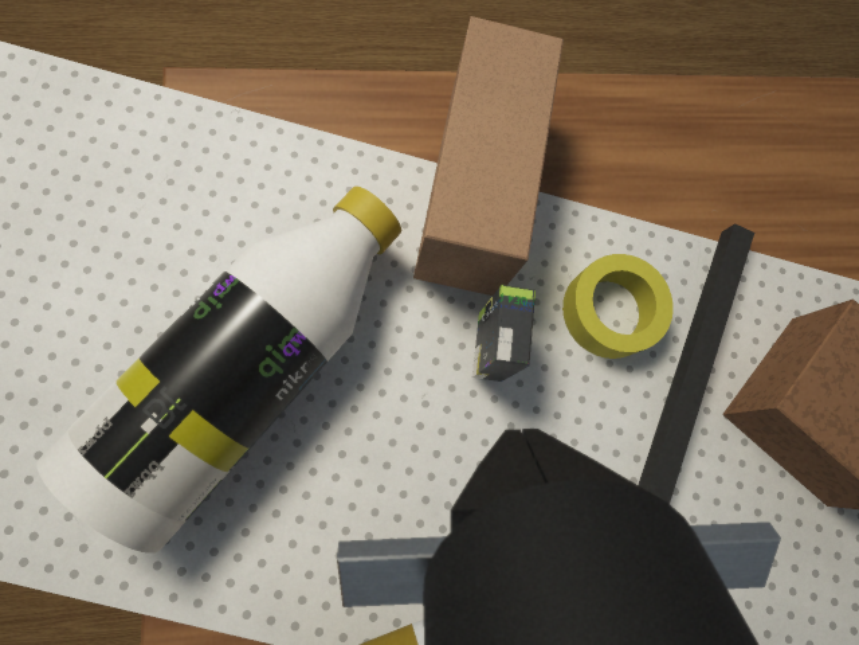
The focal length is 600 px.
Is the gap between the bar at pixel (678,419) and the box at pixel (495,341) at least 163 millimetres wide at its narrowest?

No.

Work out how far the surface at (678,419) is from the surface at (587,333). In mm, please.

60 millimetres.

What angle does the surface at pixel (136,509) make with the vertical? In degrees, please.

55 deg.

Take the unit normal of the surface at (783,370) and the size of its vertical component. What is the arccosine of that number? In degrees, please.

90 deg.

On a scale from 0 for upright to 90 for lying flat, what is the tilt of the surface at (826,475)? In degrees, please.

0 deg.

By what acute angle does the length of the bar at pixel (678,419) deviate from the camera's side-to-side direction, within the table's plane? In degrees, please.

66 deg.

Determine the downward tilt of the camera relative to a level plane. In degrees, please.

76 deg.

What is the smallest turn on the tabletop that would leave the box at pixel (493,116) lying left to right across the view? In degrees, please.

79 deg.

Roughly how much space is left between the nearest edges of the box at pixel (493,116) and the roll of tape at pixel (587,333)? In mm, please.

34 millimetres.

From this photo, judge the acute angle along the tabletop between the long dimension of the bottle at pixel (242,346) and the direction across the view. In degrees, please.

51 deg.

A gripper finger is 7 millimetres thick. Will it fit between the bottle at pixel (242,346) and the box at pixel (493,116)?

Yes.

